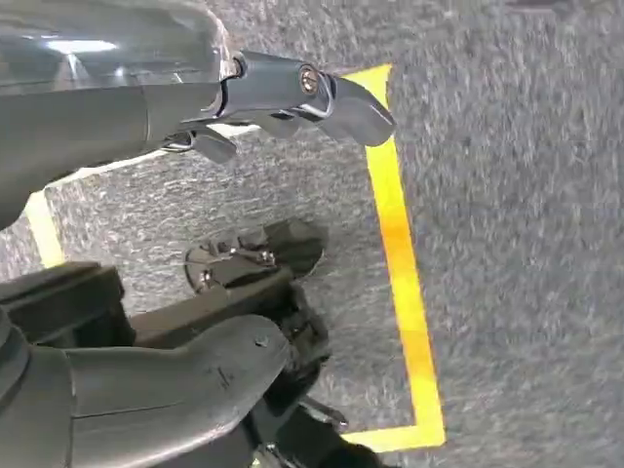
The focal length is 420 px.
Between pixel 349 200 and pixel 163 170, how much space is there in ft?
1.101

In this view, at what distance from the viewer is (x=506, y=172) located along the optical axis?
721 mm

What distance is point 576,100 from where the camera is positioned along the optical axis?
703 millimetres

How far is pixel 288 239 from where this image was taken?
718 millimetres

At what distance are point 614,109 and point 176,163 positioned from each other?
73.6 cm

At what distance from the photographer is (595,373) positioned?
0.767 meters

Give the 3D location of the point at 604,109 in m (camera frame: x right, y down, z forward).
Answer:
(0.473, -0.202, 0.704)

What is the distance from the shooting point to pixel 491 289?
0.750 m

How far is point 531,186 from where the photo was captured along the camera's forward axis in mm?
724

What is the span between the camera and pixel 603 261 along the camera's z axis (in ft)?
2.426

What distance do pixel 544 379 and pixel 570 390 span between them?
5.1cm

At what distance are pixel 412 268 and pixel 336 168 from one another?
0.727 ft

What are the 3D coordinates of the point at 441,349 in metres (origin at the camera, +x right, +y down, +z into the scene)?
(0.232, 0.209, 0.768)

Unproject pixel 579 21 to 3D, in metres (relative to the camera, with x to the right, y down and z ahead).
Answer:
(0.424, -0.337, 0.686)

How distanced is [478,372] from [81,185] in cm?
80.2

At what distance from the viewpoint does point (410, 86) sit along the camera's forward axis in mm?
704

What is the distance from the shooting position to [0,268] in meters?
0.766

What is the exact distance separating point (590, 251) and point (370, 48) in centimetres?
50.8
